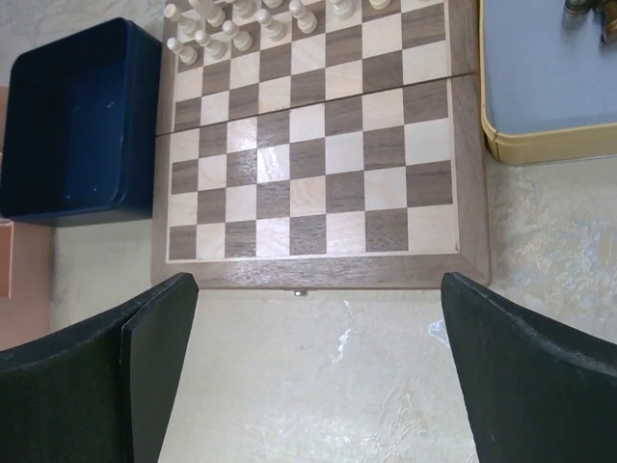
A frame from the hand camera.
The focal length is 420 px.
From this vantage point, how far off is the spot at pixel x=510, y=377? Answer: About 3.7 in.
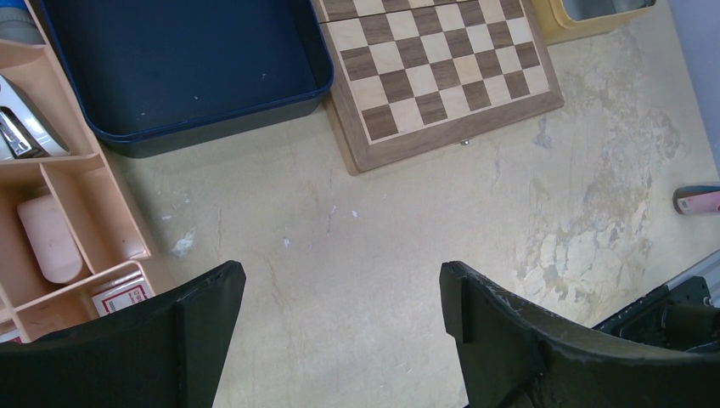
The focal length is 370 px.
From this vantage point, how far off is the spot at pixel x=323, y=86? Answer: About 13.1 in.
